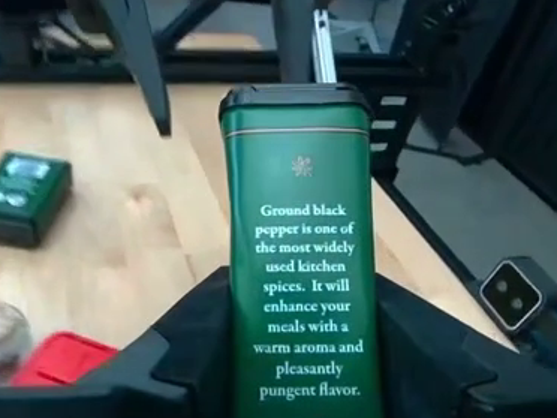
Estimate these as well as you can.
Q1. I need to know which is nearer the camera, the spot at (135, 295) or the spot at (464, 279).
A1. the spot at (135, 295)

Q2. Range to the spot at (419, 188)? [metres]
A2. 2.041m

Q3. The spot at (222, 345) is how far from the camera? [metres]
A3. 0.077m

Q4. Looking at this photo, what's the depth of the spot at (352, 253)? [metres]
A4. 0.088m

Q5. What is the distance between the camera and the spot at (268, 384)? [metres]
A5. 0.082m

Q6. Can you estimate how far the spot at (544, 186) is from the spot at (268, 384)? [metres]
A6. 2.353m

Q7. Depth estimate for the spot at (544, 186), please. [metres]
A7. 2.140m

